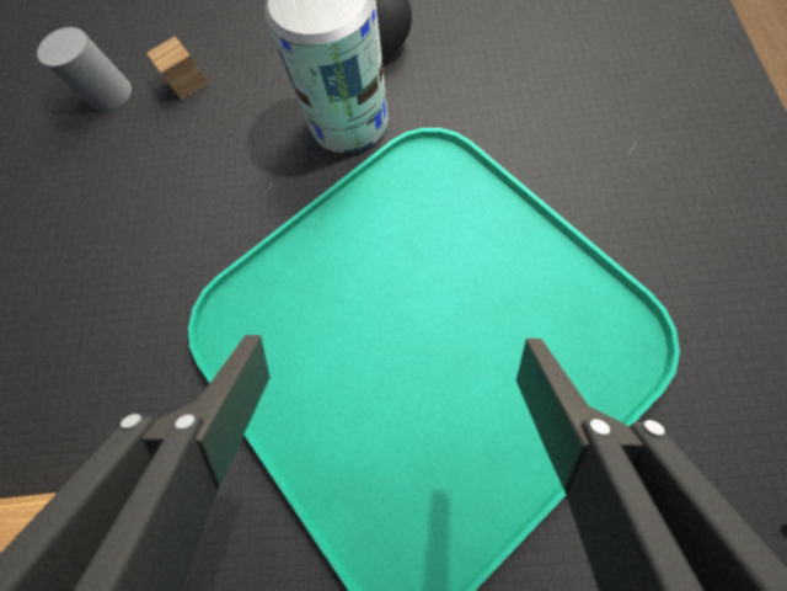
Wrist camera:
Prompt: If the gripper moves 0.1 m in the direction it points, is it still short of the cube at (x=177, y=68), or not? Reply YES or NO.
Response: YES

Prompt: What distance is the cylinder at (x=84, y=68) from the camera at in metres?
Response: 0.316 m

Prompt: To aim straight at the tray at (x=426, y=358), how far up or down in the gripper frame should the gripper travel in metres?
Response: 0.077 m down

Prompt: How much should the hand move in the plane normal to the approach direction to point right at the cylinder at (x=84, y=68) in metres?
Response: 0.286 m left, 0.118 m up

Prompt: Must the jaws be moved left so they line up with the can at (x=333, y=68)? Reply YES or NO.
Response: YES

Prompt: What's the straight-line gap from fingertip to the spot at pixel (x=774, y=206) in metres?
Response: 0.350 m

